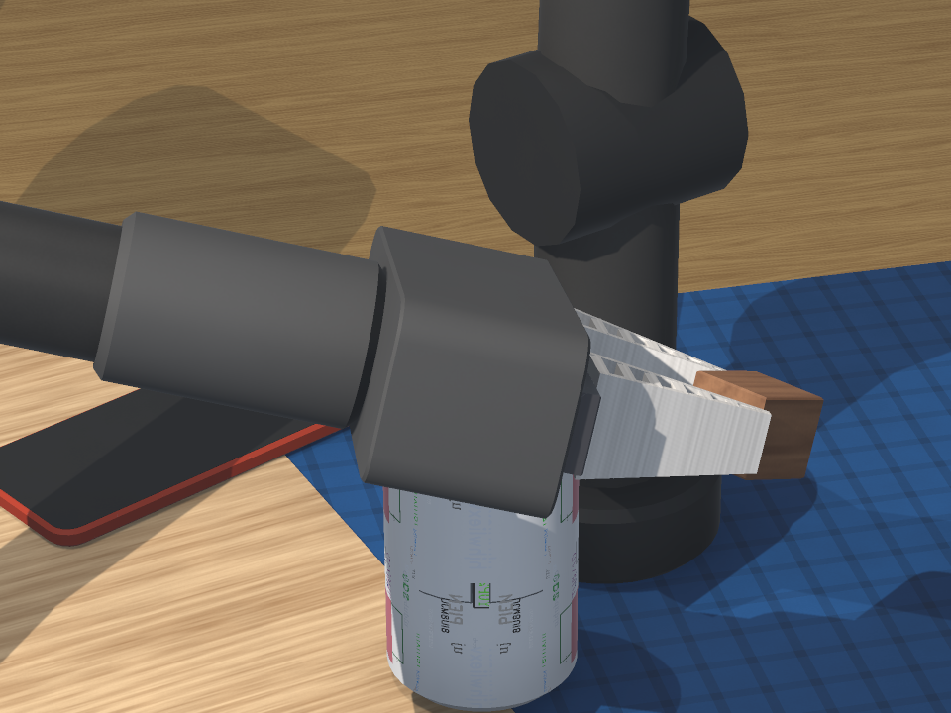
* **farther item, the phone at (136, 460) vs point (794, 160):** point (794, 160)
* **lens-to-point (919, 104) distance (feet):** 11.6
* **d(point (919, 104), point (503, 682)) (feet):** 7.6
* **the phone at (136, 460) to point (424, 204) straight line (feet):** 6.3
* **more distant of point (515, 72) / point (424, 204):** point (424, 204)
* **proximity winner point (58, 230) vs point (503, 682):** point (58, 230)
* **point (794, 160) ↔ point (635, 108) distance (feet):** 7.1
